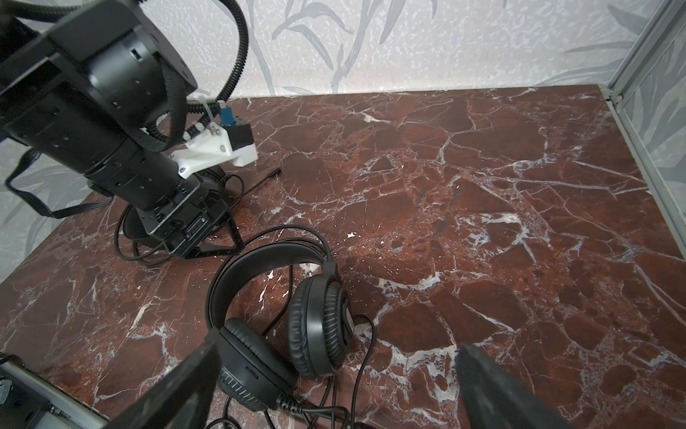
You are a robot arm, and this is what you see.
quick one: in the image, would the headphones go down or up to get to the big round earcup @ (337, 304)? up
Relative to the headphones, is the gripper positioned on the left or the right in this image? right
